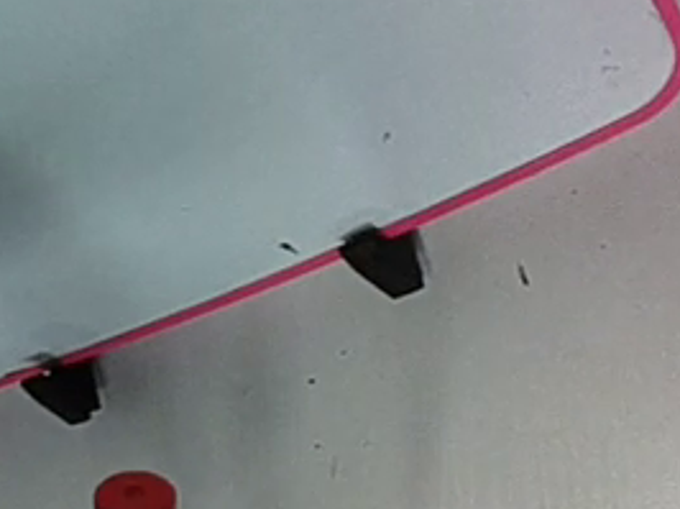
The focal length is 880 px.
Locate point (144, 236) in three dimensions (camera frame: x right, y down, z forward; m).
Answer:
(-0.061, -0.005, 0.272)

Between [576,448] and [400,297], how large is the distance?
3.23 inches

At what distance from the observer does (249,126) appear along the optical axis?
0.23 m

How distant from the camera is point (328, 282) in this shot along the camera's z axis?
327 mm

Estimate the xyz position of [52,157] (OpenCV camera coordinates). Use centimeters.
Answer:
(-8.0, -2.6, 23.5)

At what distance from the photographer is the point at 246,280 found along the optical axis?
0.30 metres

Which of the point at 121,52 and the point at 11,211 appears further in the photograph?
the point at 11,211

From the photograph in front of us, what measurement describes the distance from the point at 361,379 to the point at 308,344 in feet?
0.08

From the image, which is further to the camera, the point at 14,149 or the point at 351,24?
the point at 14,149

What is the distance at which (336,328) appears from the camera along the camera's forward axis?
1.067 ft

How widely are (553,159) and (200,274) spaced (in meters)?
0.12

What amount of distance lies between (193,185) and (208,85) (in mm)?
42

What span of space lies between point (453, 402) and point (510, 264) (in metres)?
0.05

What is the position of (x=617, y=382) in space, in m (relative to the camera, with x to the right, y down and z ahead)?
(0.091, 0.043, 0.281)

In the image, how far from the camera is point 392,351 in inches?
12.44

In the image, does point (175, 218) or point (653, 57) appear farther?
point (175, 218)

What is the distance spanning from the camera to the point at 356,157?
25.2 centimetres

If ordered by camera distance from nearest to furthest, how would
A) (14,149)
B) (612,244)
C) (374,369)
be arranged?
(14,149), (612,244), (374,369)

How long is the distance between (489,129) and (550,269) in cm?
6.5

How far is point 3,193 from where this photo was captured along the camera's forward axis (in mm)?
246

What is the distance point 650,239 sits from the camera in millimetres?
276

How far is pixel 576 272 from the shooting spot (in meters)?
0.29

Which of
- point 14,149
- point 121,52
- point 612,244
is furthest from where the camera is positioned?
point 612,244
